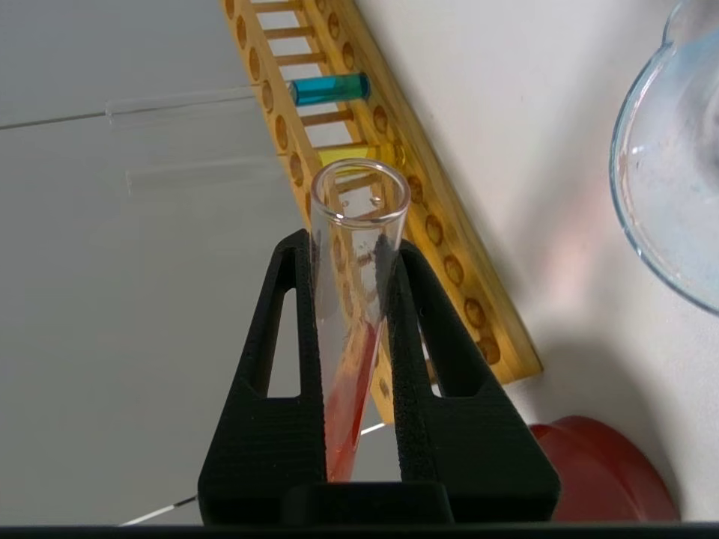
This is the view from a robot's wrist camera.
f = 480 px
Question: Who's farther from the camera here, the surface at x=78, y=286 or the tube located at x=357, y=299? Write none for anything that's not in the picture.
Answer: the surface at x=78, y=286

